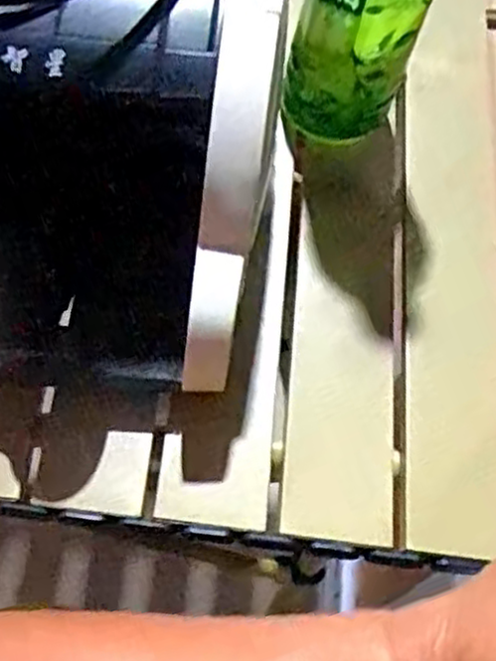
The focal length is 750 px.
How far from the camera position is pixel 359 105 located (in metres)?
0.459

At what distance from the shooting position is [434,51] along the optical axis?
0.509 m

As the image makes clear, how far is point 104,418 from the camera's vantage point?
37.3cm

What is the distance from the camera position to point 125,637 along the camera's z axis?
26.7cm

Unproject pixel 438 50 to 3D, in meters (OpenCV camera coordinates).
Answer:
(0.114, -0.166, 0.513)

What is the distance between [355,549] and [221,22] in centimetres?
23.8

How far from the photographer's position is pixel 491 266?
51.9 centimetres

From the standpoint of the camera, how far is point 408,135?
1.530 feet

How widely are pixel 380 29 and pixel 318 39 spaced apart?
0.033 meters

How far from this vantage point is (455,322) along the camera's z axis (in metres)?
0.459

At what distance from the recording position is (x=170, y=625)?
0.893 ft

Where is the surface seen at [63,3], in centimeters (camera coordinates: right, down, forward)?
(-7.6, -12.9, 32.5)

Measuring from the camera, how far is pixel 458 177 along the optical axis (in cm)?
51.3

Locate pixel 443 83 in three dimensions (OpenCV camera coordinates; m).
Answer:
(0.118, -0.146, 0.513)

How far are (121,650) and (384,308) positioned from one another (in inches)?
9.17

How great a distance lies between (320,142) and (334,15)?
0.075m

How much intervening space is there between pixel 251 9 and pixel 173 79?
41mm
